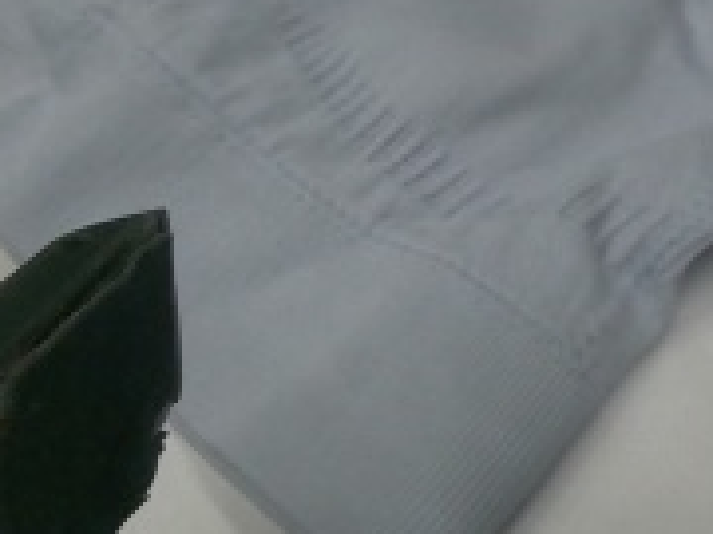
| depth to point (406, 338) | 7 inches |
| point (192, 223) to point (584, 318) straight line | 4 inches |
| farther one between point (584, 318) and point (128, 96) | point (128, 96) |
